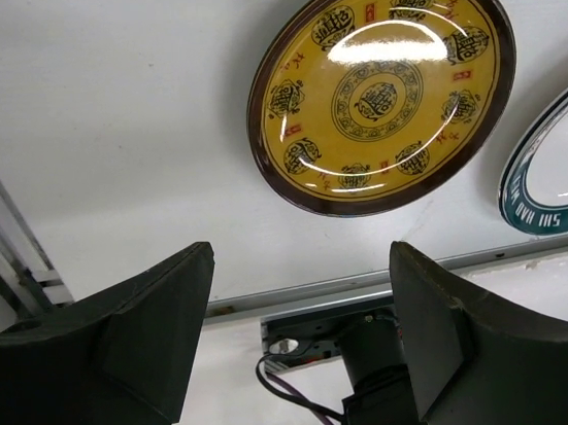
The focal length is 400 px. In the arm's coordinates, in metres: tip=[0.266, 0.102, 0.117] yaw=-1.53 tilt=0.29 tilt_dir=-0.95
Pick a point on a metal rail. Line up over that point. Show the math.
Metal rail: pixel (322, 294)
Going straight down, the gripper lands at: (263, 135)
Offset right in the picture ≈ 0.041 m
Offset up in the picture ≈ -0.199 m
Picture right, in the arm's axes = (cos(yaw), sin(yaw)) = (cos(-1.53), sin(-1.53)) = (0.041, -0.999)
Picture up, in the arm's axes = (-sin(yaw), cos(yaw)) = (0.999, 0.041)
Move = offset right · picture right + offset up · picture up = 0.041 · (0.041, -0.999) + (-0.199) · (0.999, 0.041) = (-0.197, -0.049) m
Goal = tip + move = (0.266, 0.102) + (-0.197, -0.049) = (0.069, 0.053) m
Length of the move = √((-0.197)² + (-0.049)²) = 0.203 m
Already lined up (within 0.02 m)? 0.203 ≥ 0.02, so no
